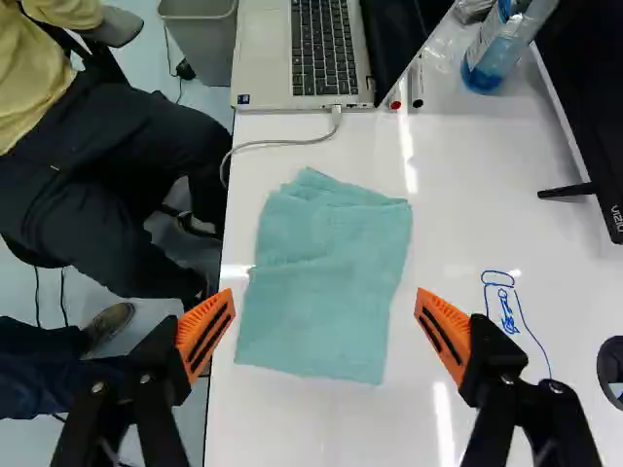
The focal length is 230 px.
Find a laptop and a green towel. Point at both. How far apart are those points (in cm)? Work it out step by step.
Laptop: at (306, 54), depth ≈ 38.1 cm
Green towel: at (326, 278), depth ≈ 26.3 cm
Difference in the image plane ≈ 35.1 cm
Depth difference = 38.1 - 26.3 = 11.8 cm
Total distance = √(difference in the image plane² + depth difference²) = √(35.1² + 11.8²) = 37.0 cm
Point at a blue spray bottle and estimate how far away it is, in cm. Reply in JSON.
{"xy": [495, 49], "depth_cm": 32.6}
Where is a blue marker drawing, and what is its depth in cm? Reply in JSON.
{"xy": [506, 305], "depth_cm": 29.0}
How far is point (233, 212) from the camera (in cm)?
31.5
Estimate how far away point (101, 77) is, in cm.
55.8
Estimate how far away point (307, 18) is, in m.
0.405
